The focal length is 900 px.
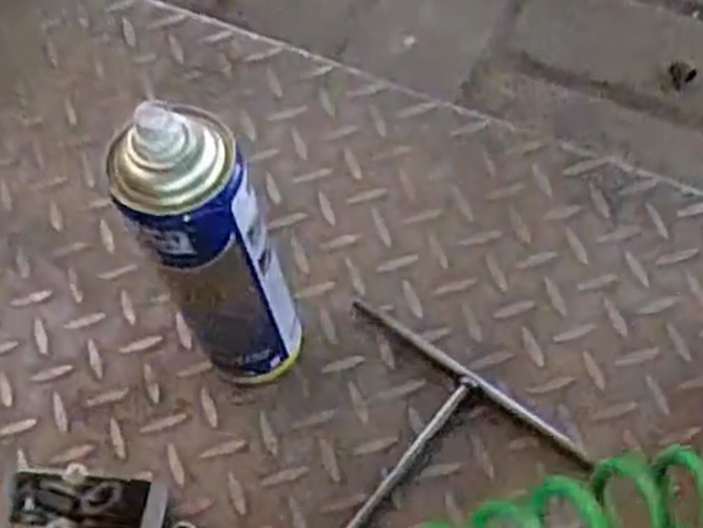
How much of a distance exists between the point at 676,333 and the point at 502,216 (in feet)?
0.496

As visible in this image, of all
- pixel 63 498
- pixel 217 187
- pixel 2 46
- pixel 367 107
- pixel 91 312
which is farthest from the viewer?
pixel 2 46

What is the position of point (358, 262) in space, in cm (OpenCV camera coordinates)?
(0.6, 0.0, 63.9)

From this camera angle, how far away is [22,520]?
55.5 cm

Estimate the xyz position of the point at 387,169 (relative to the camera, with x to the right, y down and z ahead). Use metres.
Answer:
(0.028, -0.068, 0.678)

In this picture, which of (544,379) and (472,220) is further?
(472,220)

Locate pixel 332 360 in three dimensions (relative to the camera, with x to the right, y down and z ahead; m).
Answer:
(-0.012, 0.066, 0.606)

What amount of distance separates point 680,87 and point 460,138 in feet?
0.588

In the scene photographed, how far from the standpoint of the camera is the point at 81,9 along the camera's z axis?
798mm

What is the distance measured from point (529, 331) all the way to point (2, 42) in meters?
0.502

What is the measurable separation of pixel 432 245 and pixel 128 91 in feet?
0.921

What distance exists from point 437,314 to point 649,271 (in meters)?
0.151

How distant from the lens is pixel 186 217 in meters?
0.444

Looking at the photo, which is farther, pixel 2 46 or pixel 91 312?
pixel 2 46

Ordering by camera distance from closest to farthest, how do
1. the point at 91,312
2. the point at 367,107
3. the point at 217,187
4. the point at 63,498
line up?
the point at 217,187
the point at 63,498
the point at 91,312
the point at 367,107

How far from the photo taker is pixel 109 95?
29.74 inches

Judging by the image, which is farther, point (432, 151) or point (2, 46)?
point (2, 46)

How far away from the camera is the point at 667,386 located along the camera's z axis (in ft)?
1.879

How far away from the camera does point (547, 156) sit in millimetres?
675

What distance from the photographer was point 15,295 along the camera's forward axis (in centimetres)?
65.4

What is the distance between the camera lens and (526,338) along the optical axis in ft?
1.966

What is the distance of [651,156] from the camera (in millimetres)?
670

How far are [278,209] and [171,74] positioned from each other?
0.171m
